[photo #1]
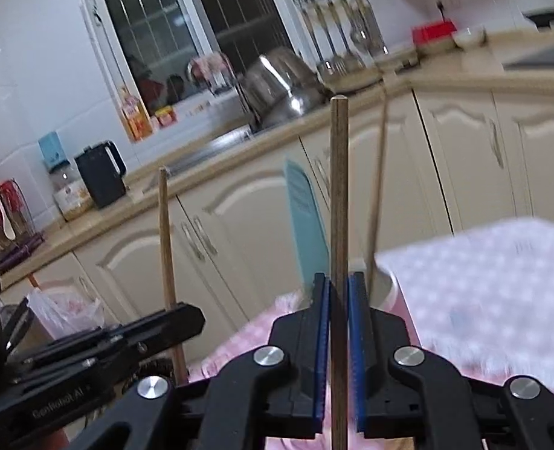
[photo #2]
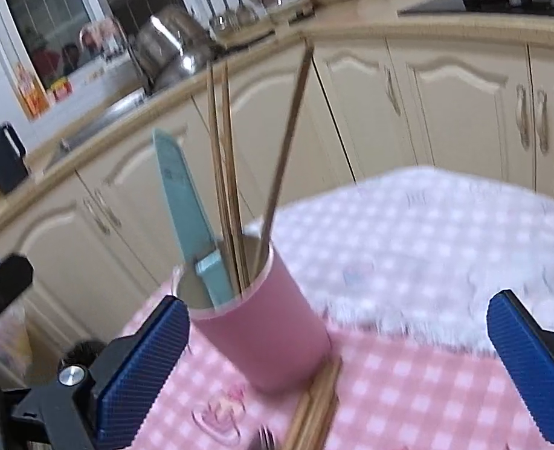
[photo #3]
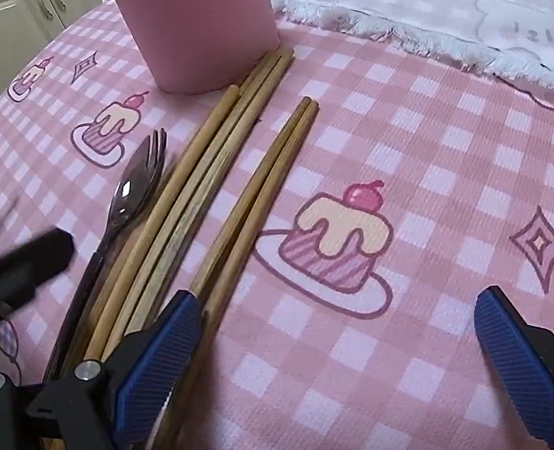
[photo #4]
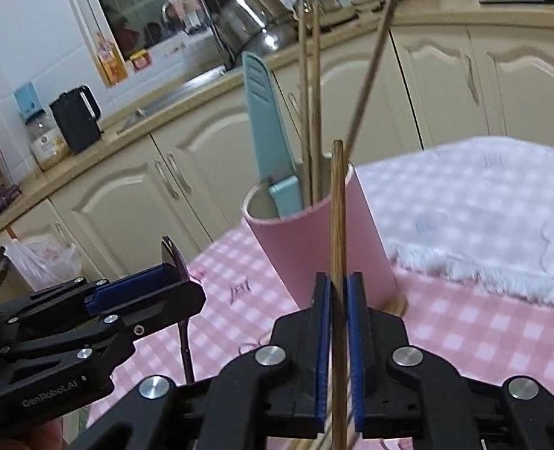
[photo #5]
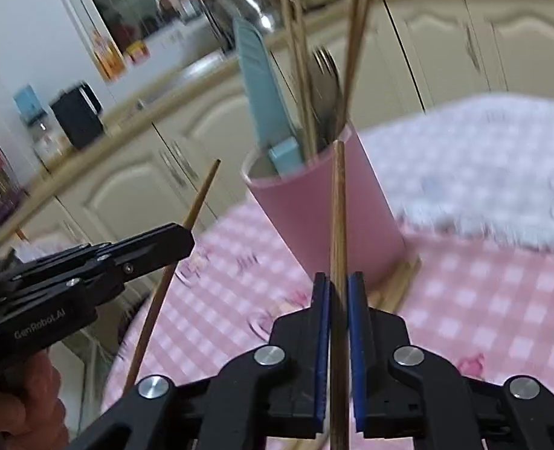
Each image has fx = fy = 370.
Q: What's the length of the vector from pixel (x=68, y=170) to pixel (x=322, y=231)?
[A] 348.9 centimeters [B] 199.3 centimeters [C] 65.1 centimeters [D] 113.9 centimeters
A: D
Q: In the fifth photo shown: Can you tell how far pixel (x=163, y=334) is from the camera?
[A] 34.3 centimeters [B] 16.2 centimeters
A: A
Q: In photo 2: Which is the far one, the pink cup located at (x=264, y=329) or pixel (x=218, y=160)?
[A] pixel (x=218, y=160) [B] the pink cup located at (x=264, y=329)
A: A
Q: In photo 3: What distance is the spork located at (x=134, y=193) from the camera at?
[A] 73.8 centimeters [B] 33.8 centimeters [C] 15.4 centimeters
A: C
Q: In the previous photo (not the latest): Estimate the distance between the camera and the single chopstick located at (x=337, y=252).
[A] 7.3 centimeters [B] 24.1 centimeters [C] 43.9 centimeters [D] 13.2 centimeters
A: D
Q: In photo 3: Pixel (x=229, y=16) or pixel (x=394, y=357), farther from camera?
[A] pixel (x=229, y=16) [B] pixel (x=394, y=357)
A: A
